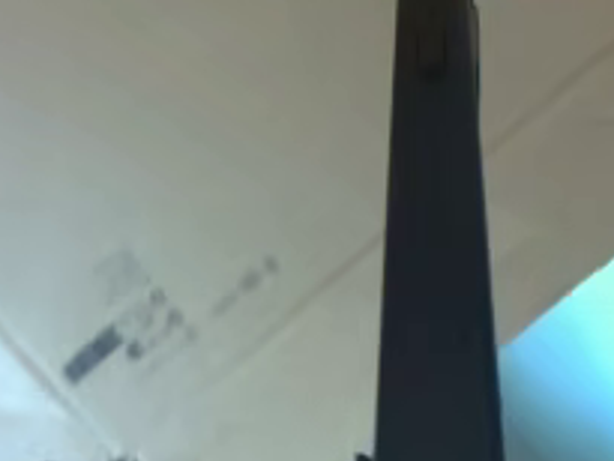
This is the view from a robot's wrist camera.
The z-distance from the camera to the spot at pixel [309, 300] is 93 centimetres.
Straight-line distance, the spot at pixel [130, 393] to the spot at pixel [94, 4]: 37 centimetres.
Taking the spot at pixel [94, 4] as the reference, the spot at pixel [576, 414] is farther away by 283 centimetres.
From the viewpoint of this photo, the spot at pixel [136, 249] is 95 centimetres away.
